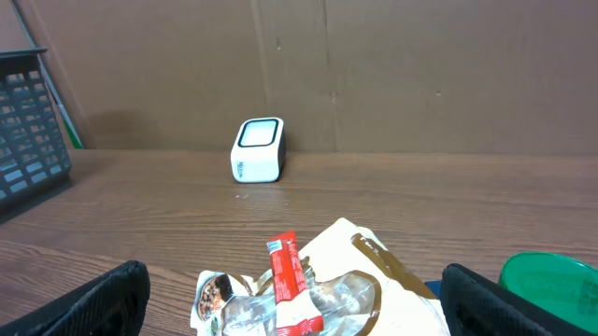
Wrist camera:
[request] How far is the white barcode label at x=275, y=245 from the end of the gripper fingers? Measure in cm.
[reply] About 23.3 cm.
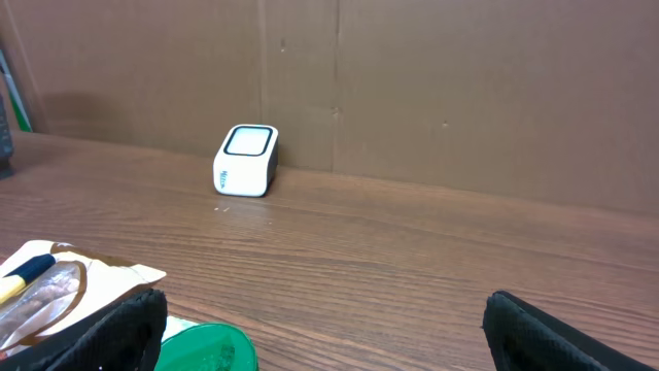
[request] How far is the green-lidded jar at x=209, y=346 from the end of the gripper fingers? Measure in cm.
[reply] About 14.0 cm.
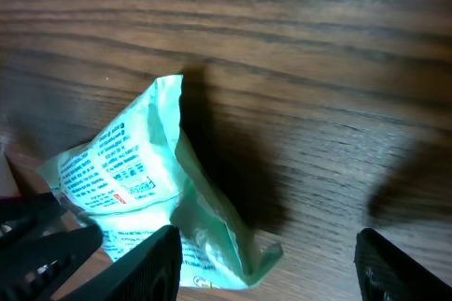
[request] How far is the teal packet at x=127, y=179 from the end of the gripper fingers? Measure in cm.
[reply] About 5.3 cm.
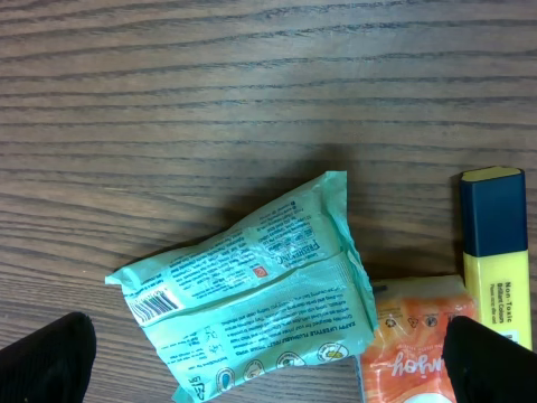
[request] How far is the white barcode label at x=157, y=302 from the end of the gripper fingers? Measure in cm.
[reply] About 9.4 cm.
